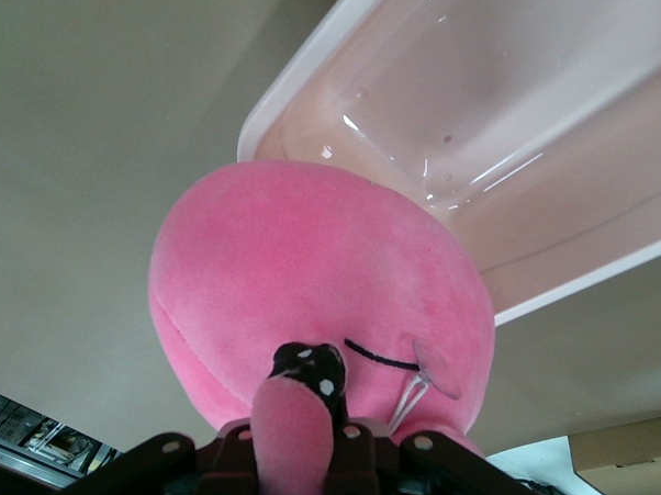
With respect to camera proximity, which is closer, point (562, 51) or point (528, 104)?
point (562, 51)

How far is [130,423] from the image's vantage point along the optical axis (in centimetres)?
95.1

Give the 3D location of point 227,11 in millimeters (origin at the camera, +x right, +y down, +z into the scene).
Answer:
(-85, -195, 349)

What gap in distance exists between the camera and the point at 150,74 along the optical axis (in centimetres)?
39.9

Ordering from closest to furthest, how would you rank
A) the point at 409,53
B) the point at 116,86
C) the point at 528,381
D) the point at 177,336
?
the point at 177,336 < the point at 409,53 < the point at 116,86 < the point at 528,381

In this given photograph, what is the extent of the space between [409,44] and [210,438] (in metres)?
0.887

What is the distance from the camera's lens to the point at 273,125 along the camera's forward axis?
0.873ft

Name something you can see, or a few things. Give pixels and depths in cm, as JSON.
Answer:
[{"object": "toy", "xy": [313, 263], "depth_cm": 16.4}, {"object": "tub", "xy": [511, 99], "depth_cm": 34.8}]

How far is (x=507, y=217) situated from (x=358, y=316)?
0.841ft

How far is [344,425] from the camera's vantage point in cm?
12.2

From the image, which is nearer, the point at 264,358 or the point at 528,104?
the point at 264,358

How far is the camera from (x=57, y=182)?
0.516 metres

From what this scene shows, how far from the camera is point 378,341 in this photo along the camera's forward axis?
153 mm

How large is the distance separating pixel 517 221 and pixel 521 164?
0.061m

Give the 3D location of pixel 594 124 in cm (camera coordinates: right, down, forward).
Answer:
(21.9, -10.2, 34.4)

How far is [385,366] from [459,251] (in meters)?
0.059

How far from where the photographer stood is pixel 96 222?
0.547 m

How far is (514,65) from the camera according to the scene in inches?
13.05
